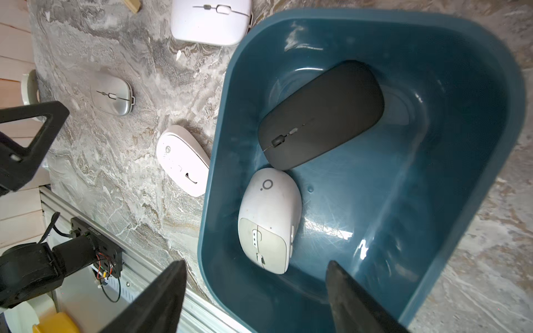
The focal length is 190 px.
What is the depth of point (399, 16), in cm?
9.8
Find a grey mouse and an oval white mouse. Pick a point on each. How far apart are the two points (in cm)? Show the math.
Grey mouse: pixel (113, 100), depth ≈ 32.0 cm
Oval white mouse: pixel (182, 156), depth ≈ 23.9 cm
Offset across the image ≈ 17.7 cm
Depth offset = 32.0 - 23.9 = 8.1 cm
Total distance = √(offset across the image² + depth offset²) = √(17.7² + 8.1²) = 19.5 cm
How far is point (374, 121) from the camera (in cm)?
15.1
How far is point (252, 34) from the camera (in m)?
0.134
